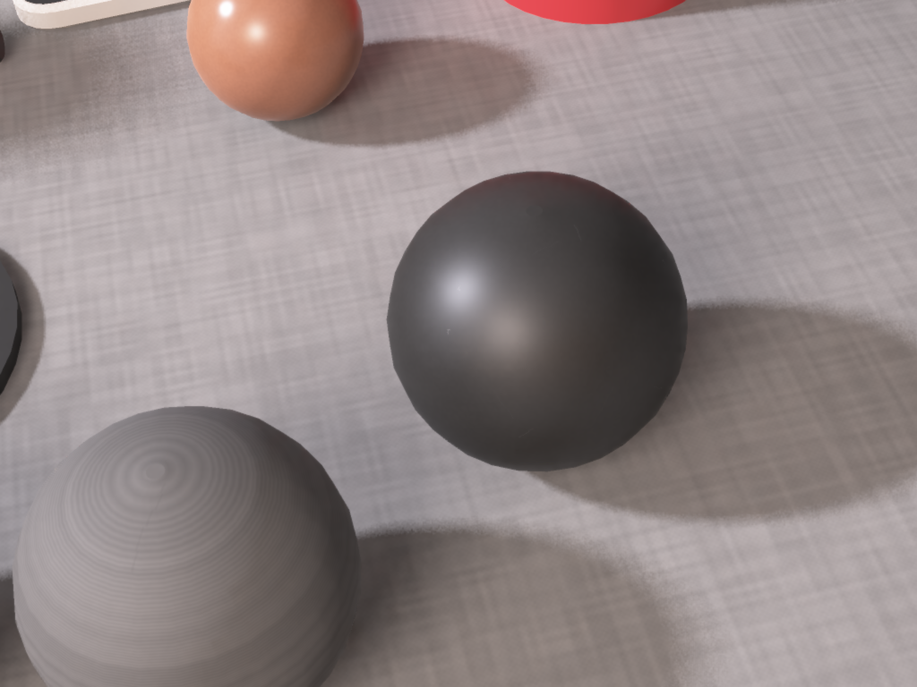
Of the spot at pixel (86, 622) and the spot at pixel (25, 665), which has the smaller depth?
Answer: the spot at pixel (86, 622)
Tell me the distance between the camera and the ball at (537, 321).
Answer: approximately 25.4 cm
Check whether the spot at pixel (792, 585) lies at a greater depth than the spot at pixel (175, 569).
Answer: yep
